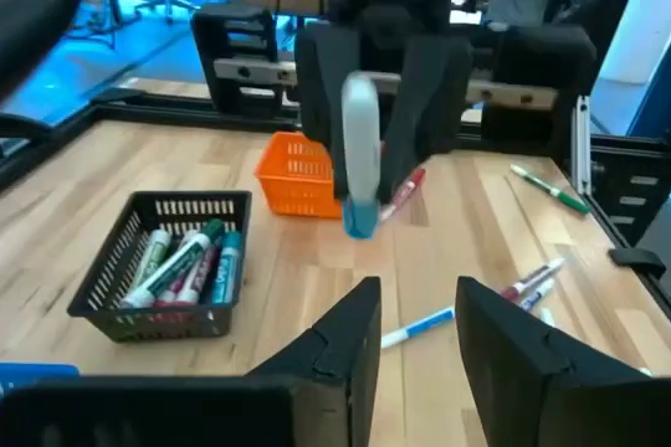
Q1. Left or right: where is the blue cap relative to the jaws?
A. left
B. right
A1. A

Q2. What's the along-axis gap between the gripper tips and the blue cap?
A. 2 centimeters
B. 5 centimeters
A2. B

